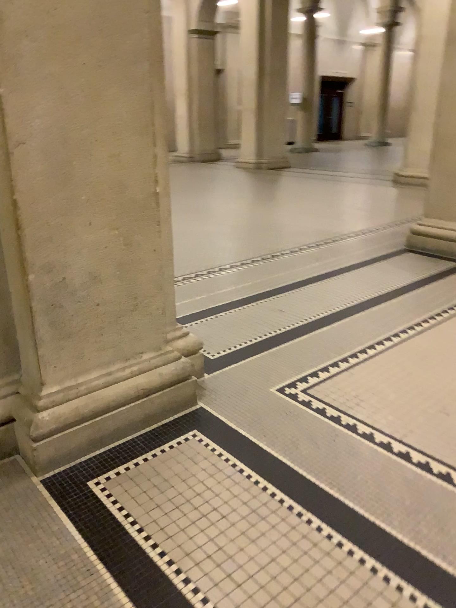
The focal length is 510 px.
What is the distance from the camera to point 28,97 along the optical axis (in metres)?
1.52

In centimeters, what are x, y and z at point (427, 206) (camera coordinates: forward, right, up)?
(488, 193, 88)

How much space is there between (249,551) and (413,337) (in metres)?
1.84

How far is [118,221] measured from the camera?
184 centimetres

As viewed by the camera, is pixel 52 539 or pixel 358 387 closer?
pixel 52 539

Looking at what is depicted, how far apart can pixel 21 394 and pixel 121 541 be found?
70 centimetres

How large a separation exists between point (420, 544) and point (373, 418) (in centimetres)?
68

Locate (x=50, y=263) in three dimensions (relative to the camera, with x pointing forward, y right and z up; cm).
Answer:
(172, -60, 11)

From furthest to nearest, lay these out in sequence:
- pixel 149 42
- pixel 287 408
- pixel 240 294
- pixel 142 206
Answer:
pixel 240 294 → pixel 287 408 → pixel 142 206 → pixel 149 42

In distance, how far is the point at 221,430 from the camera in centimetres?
206

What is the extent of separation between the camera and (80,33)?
1576 mm

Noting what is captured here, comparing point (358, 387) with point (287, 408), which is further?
point (358, 387)

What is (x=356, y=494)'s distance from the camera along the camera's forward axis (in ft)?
5.61

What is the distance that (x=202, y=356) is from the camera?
262 centimetres

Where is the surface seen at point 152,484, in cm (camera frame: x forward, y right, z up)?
(175, -26, -65)

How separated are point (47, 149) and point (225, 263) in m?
2.73

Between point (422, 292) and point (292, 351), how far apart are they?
1431 millimetres

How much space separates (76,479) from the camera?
69.4 inches

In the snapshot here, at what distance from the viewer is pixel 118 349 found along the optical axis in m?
1.99

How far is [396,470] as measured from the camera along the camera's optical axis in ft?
5.97

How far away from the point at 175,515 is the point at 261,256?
3096 mm

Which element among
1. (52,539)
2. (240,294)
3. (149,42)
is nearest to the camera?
(52,539)

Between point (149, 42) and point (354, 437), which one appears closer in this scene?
point (149, 42)
